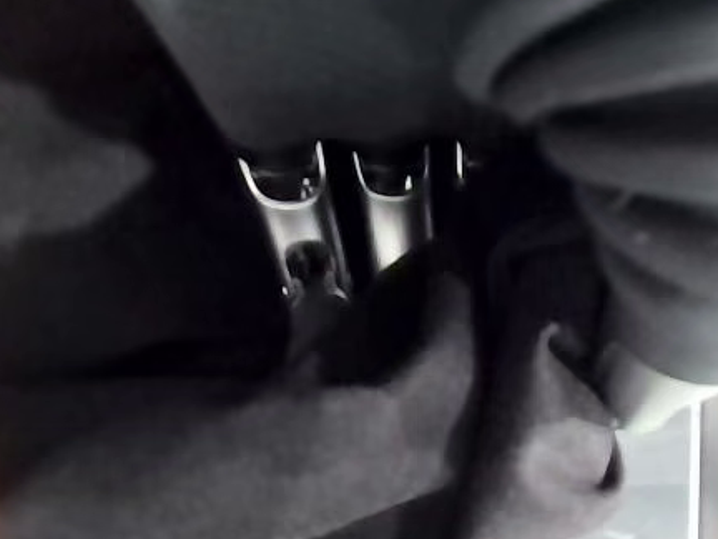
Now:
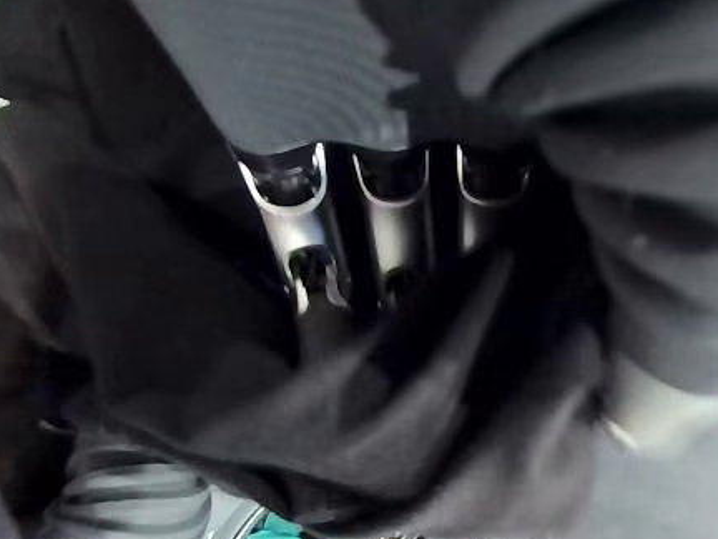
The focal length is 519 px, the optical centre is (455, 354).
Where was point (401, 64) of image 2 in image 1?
on the gripper
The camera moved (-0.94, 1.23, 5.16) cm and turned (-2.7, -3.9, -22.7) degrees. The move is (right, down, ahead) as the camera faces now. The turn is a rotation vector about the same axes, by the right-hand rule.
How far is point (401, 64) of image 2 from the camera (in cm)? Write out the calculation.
Match in image 1: it moves with the camera, so can't triangulate
Estimated depth ≈ 6.9 cm
